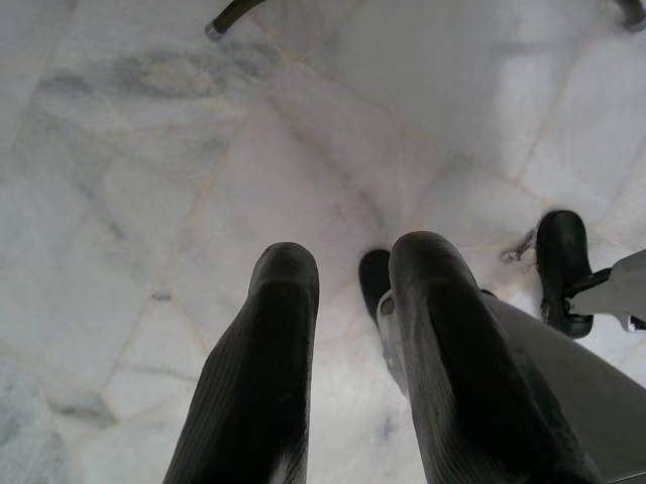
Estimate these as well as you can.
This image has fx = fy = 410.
**Question:** Camera-to-surface at (378,91) range?
A) 208 cm
B) 62 cm
C) 92 cm
D) 138 cm
**Answer:** B)

**Question:** If I'm looking through this camera, how far away is the surface at (401,129)?
A) 226 cm
B) 147 cm
C) 95 cm
D) 62 cm
**Answer:** D)

**Question:** Tell me how far into the scene the surface at (397,187) sits, measured from the camera.
A) 62 cm
B) 42 cm
**Answer:** A)

**Question:** Report the depth value at the surface at (489,238).
A) 13 cm
B) 62 cm
C) 28 cm
D) 6 cm
**Answer:** B)

**Question:** How far is the surface at (508,66) from where the picture was taken?
A) 62 cm
B) 36 cm
**Answer:** A)

**Question:** How far away does the surface at (418,107) sit from the point where this was shot?
A) 62 cm
B) 120 cm
**Answer:** A)

**Question:** The surface at (412,112) is how far from the camera?
A) 17 cm
B) 62 cm
C) 32 cm
**Answer:** B)

